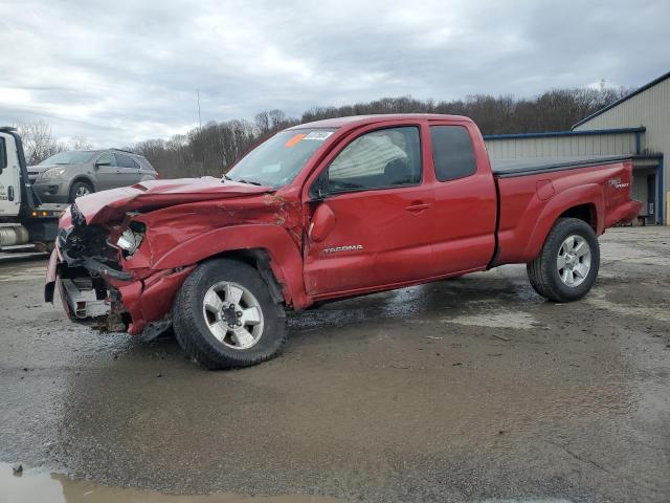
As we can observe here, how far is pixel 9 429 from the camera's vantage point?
3.28m

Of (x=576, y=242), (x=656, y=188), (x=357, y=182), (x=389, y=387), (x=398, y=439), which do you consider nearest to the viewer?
(x=398, y=439)

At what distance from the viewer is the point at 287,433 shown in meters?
3.10

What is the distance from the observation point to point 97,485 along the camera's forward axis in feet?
8.66

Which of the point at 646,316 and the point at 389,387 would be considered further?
the point at 646,316

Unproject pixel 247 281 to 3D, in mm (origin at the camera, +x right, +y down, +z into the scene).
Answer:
(-640, 218, 4156)

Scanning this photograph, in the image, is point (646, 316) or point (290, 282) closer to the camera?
point (290, 282)

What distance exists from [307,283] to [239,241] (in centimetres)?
65

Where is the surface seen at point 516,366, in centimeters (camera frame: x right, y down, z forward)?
(128, 81, 402)

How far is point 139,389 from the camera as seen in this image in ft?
12.5

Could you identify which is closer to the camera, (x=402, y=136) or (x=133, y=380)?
(x=133, y=380)

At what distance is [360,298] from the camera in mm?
6535

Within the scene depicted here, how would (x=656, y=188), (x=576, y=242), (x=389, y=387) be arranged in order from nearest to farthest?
1. (x=389, y=387)
2. (x=576, y=242)
3. (x=656, y=188)

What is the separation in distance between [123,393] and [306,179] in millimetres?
2018

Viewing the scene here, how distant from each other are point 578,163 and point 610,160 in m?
0.57

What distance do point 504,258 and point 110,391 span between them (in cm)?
367

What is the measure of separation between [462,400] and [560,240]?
2943 millimetres

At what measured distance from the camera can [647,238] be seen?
12.8 metres

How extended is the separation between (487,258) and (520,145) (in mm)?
28919

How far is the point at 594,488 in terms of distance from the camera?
2.49 m

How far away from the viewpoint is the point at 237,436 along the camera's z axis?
10.0 feet

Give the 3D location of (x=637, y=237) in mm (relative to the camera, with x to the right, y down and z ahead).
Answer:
(7054, -330, 13258)

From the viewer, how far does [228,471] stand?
8.90 feet
